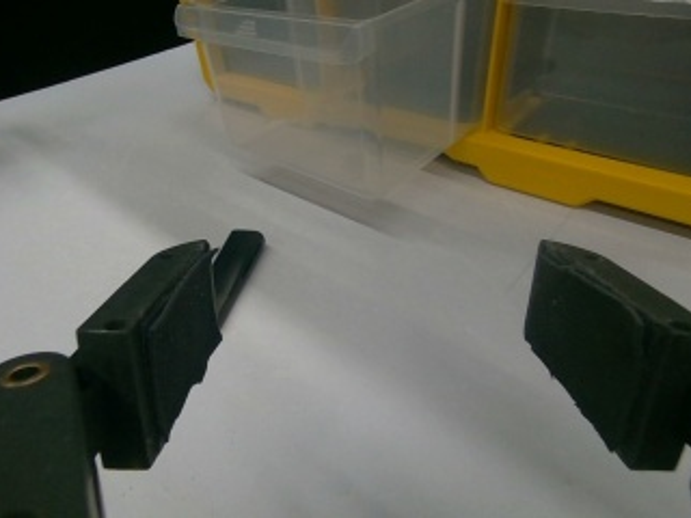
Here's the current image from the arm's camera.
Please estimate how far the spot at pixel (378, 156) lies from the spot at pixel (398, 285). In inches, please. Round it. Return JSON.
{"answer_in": 2}
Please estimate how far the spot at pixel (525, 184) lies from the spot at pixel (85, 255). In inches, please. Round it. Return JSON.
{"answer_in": 9}
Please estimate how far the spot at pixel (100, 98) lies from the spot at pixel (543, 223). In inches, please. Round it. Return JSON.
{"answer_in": 16}
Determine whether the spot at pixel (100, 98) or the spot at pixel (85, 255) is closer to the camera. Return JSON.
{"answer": "spot at pixel (85, 255)"}
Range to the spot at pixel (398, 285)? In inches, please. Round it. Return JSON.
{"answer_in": 8}
